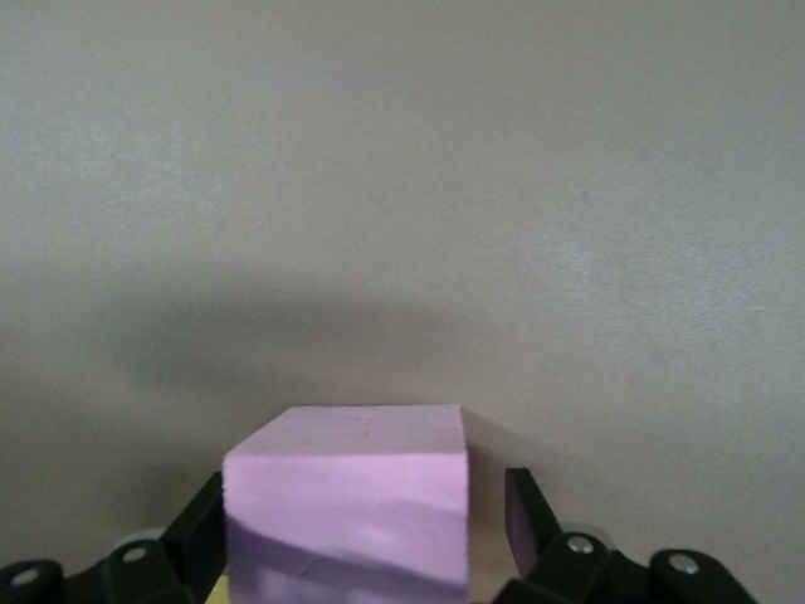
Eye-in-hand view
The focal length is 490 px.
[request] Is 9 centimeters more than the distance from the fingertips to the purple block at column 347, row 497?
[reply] Yep.
